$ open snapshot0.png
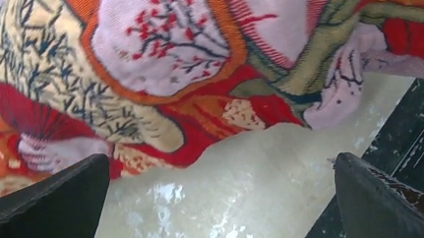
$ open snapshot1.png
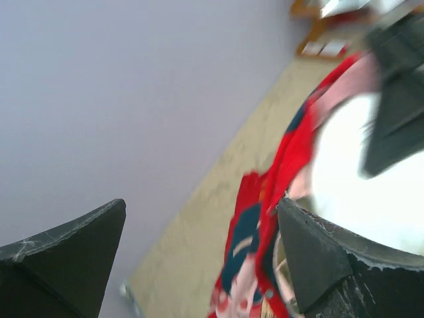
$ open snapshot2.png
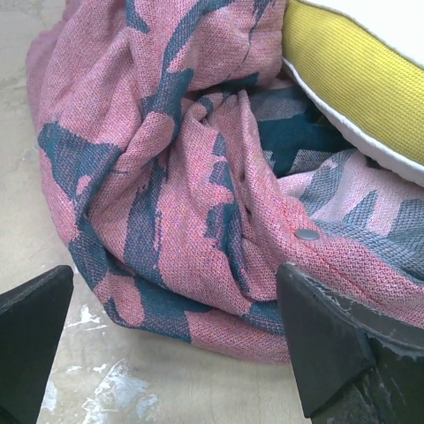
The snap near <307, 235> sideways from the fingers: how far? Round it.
7 centimetres right
